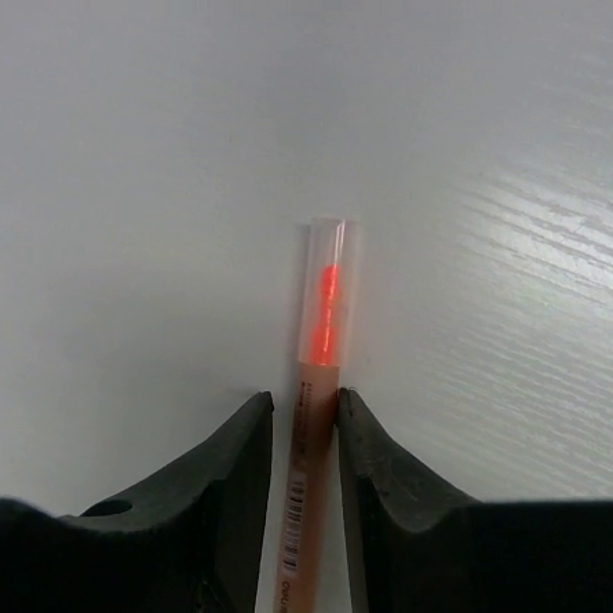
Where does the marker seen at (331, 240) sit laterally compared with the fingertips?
0.007 m right
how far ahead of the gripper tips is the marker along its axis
0.031 m
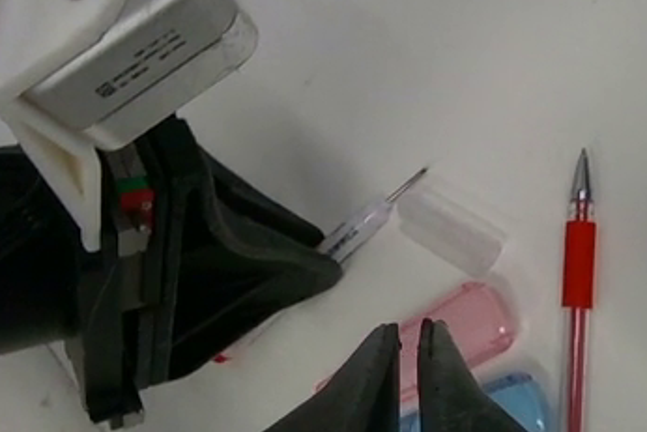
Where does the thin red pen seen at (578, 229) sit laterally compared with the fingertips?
0.053 m right
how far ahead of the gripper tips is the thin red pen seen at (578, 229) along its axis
0.081 m
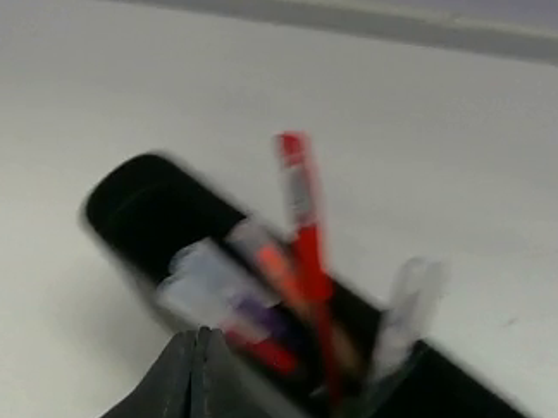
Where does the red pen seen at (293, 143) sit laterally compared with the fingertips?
0.031 m right
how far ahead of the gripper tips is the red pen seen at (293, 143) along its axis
0.105 m
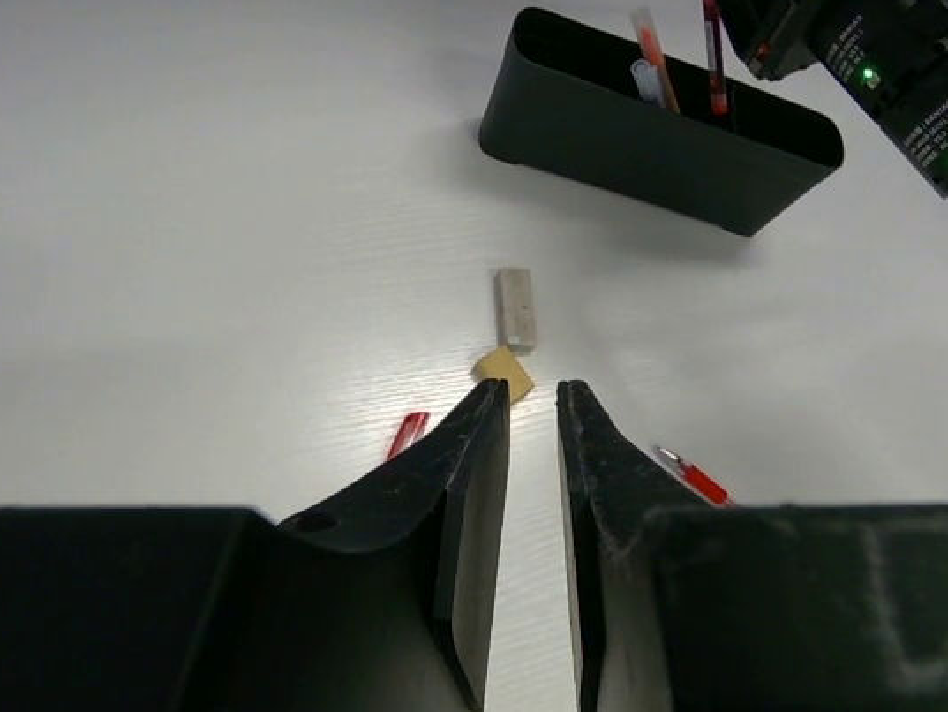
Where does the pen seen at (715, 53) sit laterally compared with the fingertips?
0.105 m right
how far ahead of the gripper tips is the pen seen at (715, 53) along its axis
0.312 m
